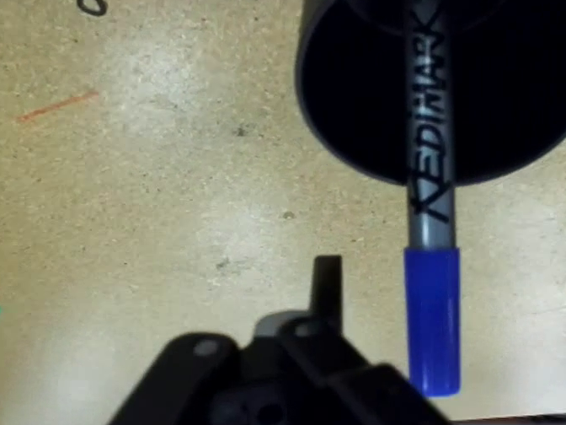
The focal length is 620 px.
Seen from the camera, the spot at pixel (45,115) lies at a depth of 32.9 centimetres.
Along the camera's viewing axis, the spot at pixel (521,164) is 17.3 centimetres out.
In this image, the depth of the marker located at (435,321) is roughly 16.8 centimetres.
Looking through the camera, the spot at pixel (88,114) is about 32.4 centimetres away.
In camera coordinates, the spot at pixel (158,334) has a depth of 49.9 centimetres.
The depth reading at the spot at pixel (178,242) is 40.3 centimetres.
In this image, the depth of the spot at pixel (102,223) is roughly 39.4 centimetres.
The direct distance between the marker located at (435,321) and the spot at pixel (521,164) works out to 5.2 centimetres.
